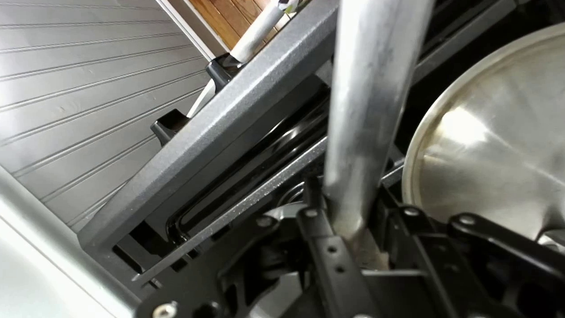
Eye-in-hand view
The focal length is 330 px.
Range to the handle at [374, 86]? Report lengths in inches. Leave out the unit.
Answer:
4.2
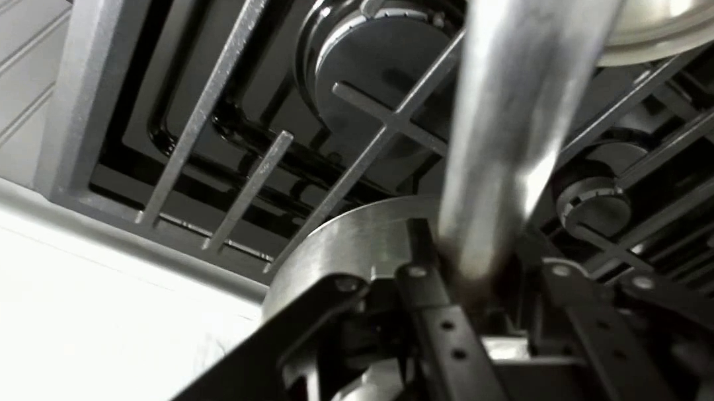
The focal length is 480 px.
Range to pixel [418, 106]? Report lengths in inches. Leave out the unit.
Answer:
11.2
